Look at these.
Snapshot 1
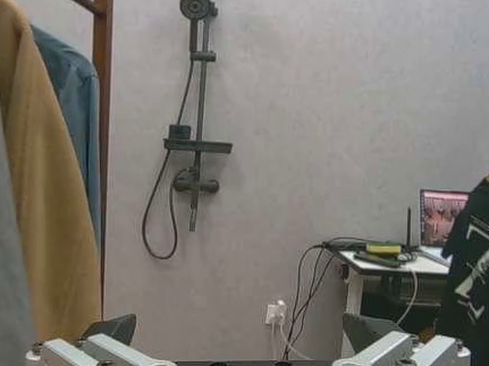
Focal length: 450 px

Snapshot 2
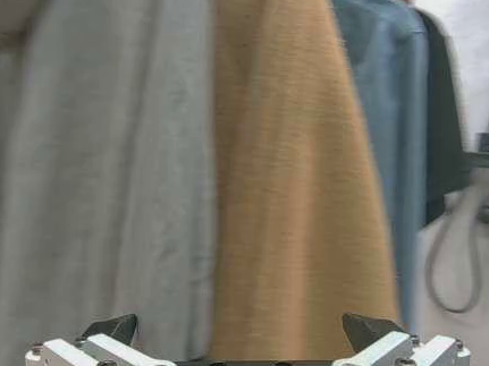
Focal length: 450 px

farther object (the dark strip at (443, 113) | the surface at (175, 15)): dark strip at (443, 113)
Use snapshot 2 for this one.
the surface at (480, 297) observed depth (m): 1.47
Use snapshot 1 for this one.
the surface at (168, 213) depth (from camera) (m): 1.95
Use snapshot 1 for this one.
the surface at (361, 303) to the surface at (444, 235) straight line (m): 0.42
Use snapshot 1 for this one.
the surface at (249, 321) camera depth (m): 1.99
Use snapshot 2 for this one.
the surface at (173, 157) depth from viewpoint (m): 0.24
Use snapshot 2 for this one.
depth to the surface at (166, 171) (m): 0.24
